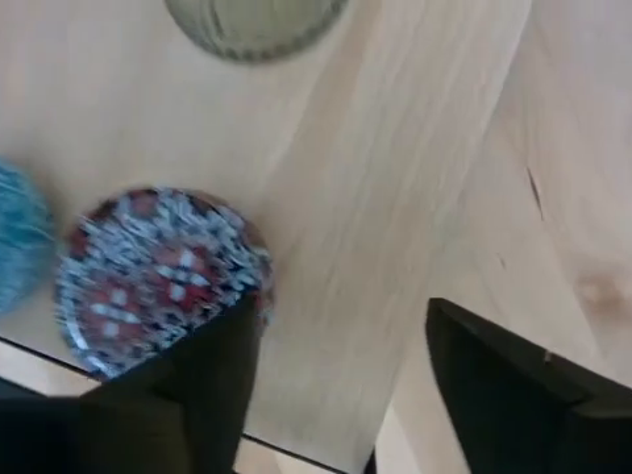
From the viewpoint of this photo, the purple patterned holder at (x=161, y=278) is 12 cm away.
The straight-line distance between the spot at pixel (x=303, y=123) and the purple patterned holder at (x=161, y=278) is 7 cm.
The estimated depth of the spot at pixel (x=569, y=310) from the camera is 29 cm.
The depth of the spot at pixel (x=303, y=123) is 15 cm.
The distance separating the spot at pixel (x=404, y=337) and the spot at pixel (x=452, y=287) is roughly 15 cm.
Of the spot at pixel (x=153, y=298) and the spot at pixel (x=452, y=287), the more remote from the camera is the spot at pixel (x=452, y=287).
The spot at pixel (x=154, y=366) lies at roughly 7 cm from the camera.
Between the spot at pixel (x=153, y=298) and the spot at pixel (x=200, y=116), the distance is 7 cm.
